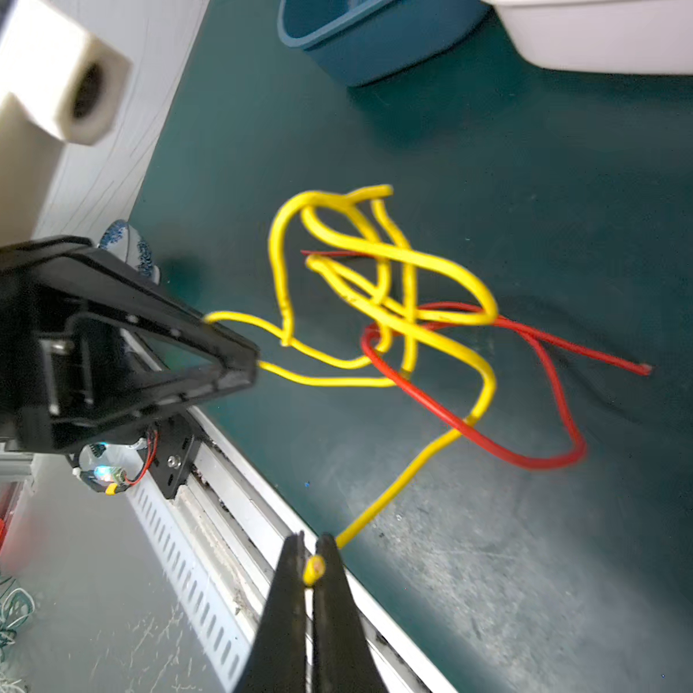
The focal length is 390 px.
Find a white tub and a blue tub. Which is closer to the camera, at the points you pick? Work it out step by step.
White tub: pixel (639, 37), depth ≈ 16.3 cm
Blue tub: pixel (369, 37), depth ≈ 25.9 cm
Compare the depths: 16.3 < 25.9
Answer: white tub
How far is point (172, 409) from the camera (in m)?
0.152
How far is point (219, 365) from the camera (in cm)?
15.0
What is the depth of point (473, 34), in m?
0.260
